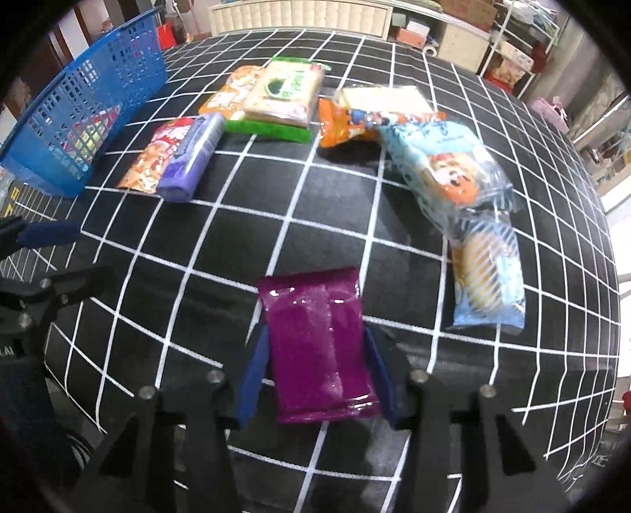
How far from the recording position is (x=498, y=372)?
4.05 inches

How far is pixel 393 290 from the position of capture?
118 mm

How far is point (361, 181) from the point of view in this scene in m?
0.138

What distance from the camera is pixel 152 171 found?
138 millimetres

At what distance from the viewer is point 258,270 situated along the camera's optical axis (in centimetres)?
12.1

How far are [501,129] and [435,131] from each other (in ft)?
0.506

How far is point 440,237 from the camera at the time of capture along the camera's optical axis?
0.419 ft

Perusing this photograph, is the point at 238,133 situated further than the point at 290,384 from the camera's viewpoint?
Yes

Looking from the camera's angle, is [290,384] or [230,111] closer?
[290,384]

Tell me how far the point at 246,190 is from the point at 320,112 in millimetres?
68

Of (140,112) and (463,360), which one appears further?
(140,112)

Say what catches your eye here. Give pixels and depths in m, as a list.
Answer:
- purple snack packet [319, 343]: 0.106 m
- black checked cloth [221, 245]: 0.125 m

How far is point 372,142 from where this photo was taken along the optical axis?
0.149 metres

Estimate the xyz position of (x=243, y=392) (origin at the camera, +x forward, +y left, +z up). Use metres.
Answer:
(0.070, 0.024, -0.041)

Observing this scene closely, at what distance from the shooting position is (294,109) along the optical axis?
0.142 meters

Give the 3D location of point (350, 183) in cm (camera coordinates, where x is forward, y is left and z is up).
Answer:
(13.8, -2.0, 5.1)

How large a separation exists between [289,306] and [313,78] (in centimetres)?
18.3

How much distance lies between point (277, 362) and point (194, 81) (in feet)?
0.956
